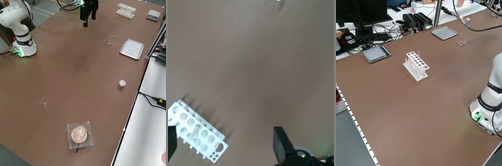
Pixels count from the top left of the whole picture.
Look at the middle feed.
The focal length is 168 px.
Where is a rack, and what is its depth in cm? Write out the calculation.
Pixel: (196, 132)
Endpoints: (168, 109), (222, 154)
Span in pixels = √((222 − 168)² + (154 − 109)²) = 70 px
Actual span ≈ 22.2 cm
Distance from the camera = focal length × actual span ÷ span in pixels = 168 × 22.2 ÷ 70 = 53.3 cm
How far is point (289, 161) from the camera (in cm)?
9.0
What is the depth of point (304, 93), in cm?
69.8
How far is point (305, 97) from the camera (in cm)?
69.8
